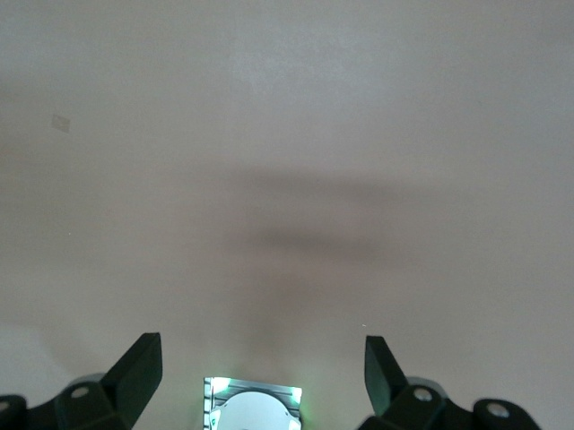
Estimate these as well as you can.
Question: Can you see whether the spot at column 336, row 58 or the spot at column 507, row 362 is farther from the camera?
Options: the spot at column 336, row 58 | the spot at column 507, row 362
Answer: the spot at column 507, row 362

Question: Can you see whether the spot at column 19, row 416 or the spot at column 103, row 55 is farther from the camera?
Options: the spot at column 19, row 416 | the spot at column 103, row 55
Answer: the spot at column 103, row 55

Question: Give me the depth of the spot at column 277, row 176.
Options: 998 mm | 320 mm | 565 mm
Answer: 565 mm

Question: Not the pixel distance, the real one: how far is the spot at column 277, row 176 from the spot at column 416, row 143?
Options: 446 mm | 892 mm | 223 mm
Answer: 223 mm

